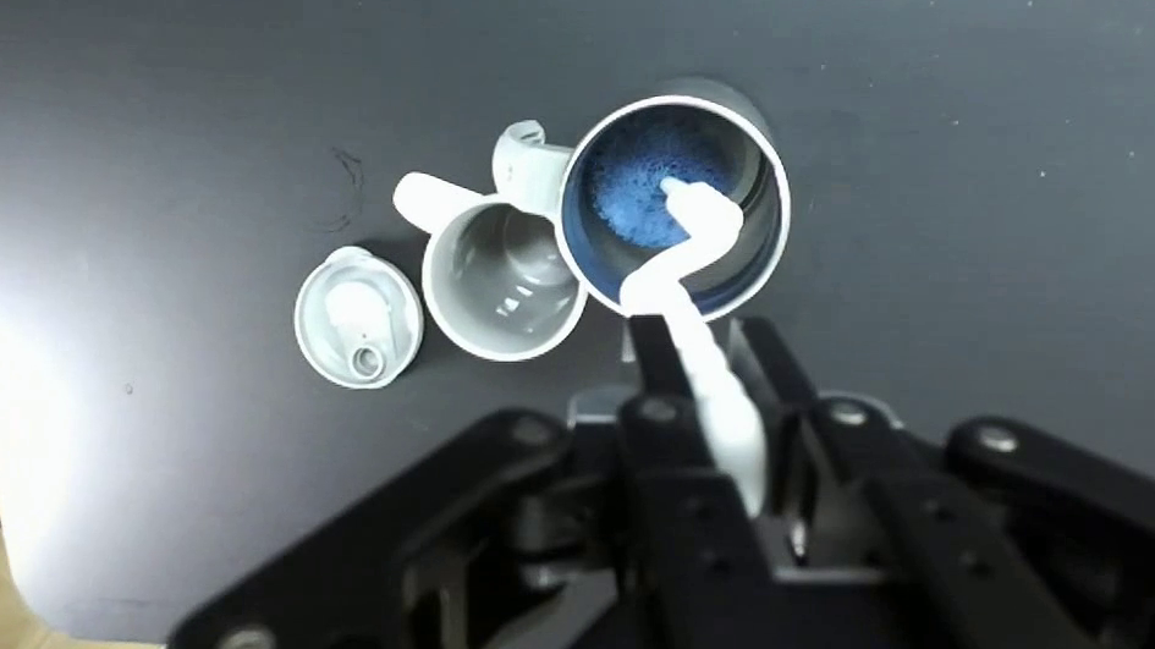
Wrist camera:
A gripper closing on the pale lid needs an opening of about 8.8 centimetres.
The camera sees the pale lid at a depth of 59.5 centimetres.
